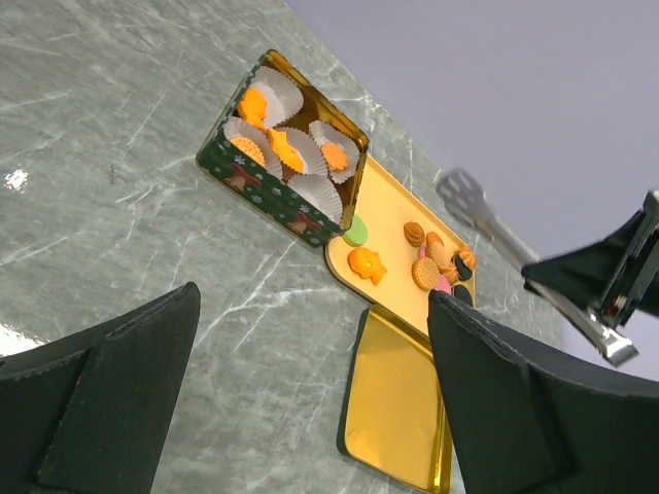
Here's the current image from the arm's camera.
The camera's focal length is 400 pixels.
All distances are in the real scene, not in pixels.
Input: Say how far pixel (303, 122) is from pixel (282, 157).
Output: Roughly 74 mm.
Input: depth of pixel (495, 216)
Output: Roughly 453 mm.
Input: Please report the distance between the lens and pixel (413, 435).
Output: Roughly 472 mm.
Input: Pixel (464, 328) is how far from the camera?
Output: Roughly 109 mm.
Input: How far is pixel (119, 165) away from pixel (355, 233)?
Output: Roughly 279 mm.
Input: Which is closer to the camera if you compare pixel (119, 165) and pixel (282, 157)?
Output: Pixel (119, 165).
Input: What is the distance between the camera and pixel (355, 233)?
Output: Roughly 517 mm.
